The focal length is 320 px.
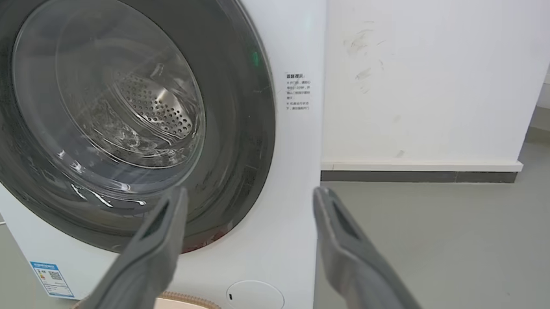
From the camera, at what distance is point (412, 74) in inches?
38.93

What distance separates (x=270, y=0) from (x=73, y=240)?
1.820ft

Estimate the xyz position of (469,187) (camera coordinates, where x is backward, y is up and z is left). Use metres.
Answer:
(-1.105, -0.110, -0.634)

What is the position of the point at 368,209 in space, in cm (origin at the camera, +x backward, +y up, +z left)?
(-101.6, -17.1, -28.5)

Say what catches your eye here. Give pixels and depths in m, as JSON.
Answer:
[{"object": "door", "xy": [246, 110], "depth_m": 0.390}]

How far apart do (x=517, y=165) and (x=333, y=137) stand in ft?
1.947

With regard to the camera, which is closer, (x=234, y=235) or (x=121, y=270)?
(x=121, y=270)

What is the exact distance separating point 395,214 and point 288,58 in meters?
0.748

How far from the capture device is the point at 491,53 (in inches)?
37.45

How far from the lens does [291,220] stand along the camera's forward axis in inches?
20.27

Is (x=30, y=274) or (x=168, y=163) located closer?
(x=168, y=163)

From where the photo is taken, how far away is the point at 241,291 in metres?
0.605

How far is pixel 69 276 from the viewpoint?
24.95 inches

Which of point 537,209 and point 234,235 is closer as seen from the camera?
point 234,235

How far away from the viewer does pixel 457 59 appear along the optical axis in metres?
0.963

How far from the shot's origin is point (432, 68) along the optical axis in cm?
97.8

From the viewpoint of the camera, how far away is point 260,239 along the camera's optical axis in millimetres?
539

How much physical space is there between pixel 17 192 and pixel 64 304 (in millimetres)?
358
